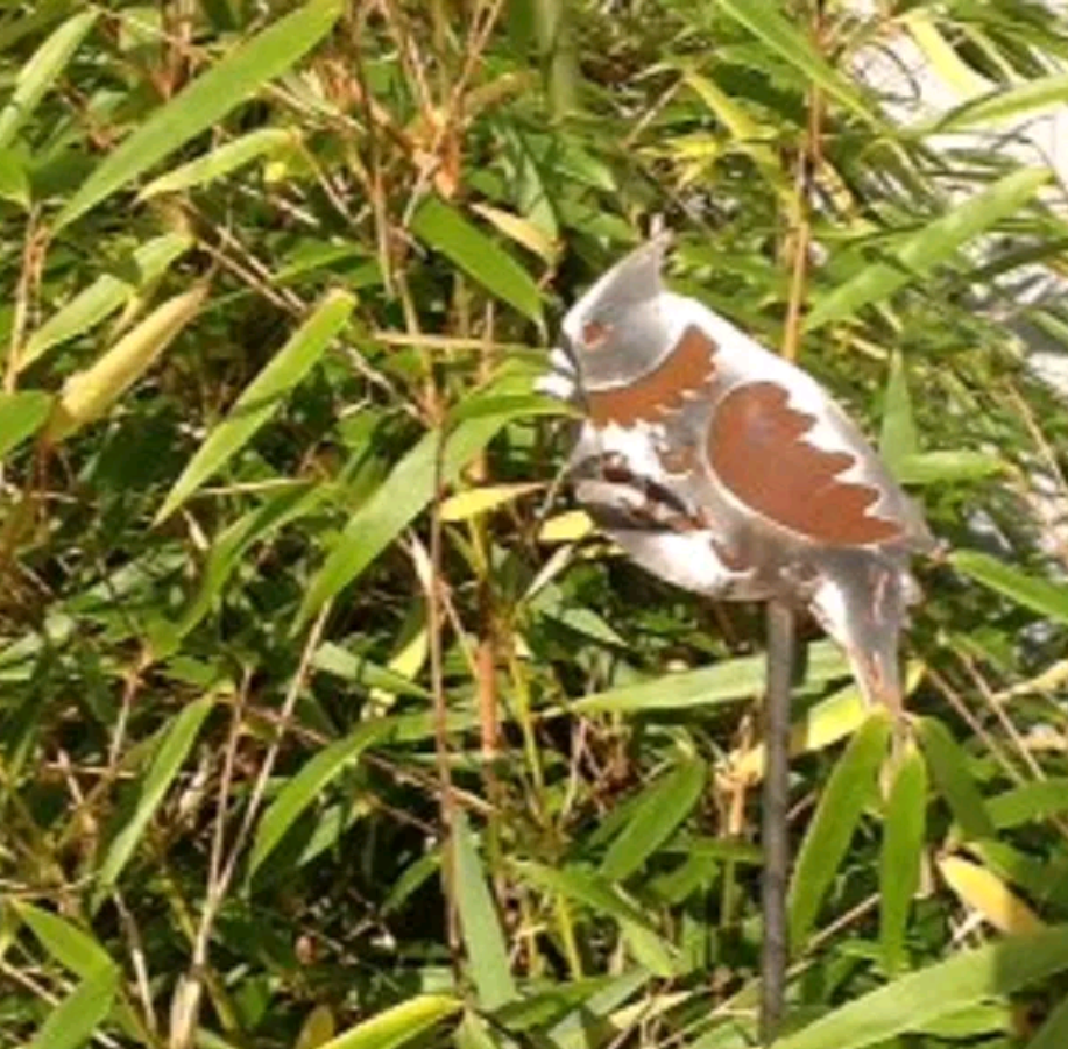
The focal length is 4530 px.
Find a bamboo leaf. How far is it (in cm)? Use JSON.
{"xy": [707, 685], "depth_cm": 174.5}
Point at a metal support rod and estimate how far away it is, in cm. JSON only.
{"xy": [777, 820], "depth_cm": 160.8}
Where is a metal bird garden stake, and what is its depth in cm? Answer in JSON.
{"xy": [737, 503], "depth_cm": 161.3}
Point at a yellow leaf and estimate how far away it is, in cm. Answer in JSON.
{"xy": [121, 364], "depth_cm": 170.0}
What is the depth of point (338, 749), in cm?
172.4
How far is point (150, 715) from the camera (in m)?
1.870
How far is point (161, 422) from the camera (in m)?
1.872
